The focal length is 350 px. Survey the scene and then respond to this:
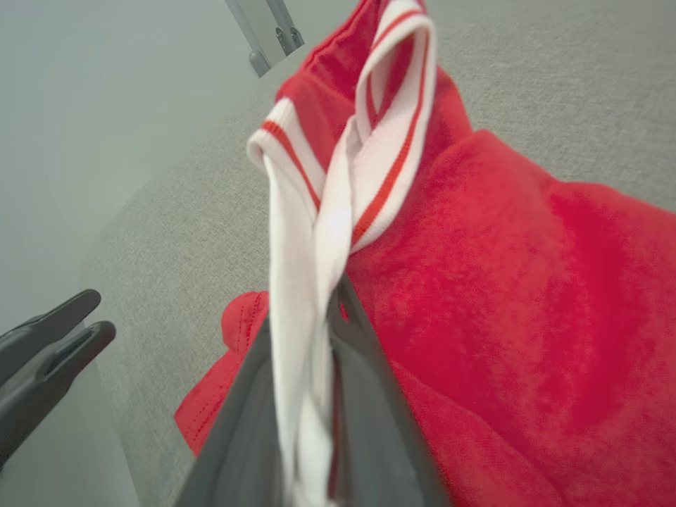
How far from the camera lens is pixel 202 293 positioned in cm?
24.0

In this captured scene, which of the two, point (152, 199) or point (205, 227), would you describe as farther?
point (152, 199)

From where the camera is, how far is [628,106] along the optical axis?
0.20 meters

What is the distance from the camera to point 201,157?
0.39 m

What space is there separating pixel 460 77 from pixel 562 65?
65 millimetres

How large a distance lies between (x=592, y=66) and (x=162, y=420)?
0.35 meters

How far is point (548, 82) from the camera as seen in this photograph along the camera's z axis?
235 millimetres

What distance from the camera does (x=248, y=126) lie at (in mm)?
397

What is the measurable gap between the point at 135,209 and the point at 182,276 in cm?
18.2

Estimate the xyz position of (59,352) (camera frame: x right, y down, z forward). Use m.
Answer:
(-0.120, 0.043, 0.137)

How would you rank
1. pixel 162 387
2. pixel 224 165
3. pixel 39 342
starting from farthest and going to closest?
pixel 224 165 → pixel 162 387 → pixel 39 342

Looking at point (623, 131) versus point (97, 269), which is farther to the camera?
point (97, 269)

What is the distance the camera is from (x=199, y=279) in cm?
25.1

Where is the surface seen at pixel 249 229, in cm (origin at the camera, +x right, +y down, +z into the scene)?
(-6.7, -1.9, 26.0)

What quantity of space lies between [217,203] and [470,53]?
24.8cm

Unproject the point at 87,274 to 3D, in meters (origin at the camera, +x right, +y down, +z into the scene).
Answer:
(-0.270, 0.023, 0.349)

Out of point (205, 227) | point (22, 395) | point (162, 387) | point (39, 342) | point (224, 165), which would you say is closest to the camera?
point (22, 395)

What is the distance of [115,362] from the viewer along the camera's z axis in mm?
250

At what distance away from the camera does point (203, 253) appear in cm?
26.7

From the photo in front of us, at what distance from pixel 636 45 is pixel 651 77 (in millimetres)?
44

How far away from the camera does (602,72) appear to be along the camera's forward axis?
0.22 metres

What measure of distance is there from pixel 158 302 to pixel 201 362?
80 mm
